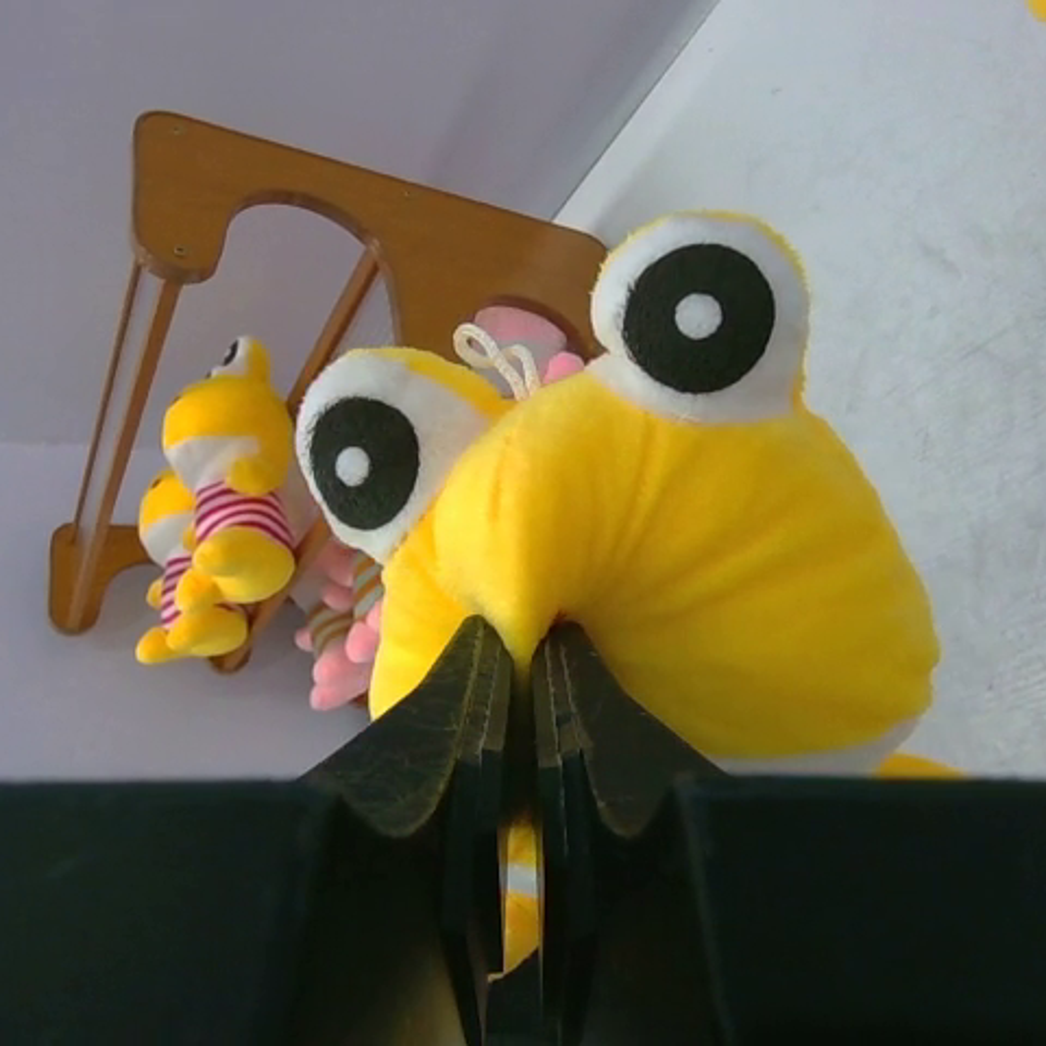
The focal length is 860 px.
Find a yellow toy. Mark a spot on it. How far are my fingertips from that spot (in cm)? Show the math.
Where the fingertips would meet: at (510, 628), depth ≈ 14.9 cm
Yellow toy: at (665, 502), depth ≈ 13.4 cm
Ahead = object depth − fingertip depth = 13.4 − 14.9 = -1.5 cm
Right of the fingertips ≈ 2.4 cm
Down from the fingertips ≈ -2.2 cm
Total distance = √(ahead² + right² + down²) = √((-1.5)² + 2.4² + (-2.2)²) = 3.6 cm
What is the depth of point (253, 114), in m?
0.568
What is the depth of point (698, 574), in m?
0.136
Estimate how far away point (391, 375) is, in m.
0.150
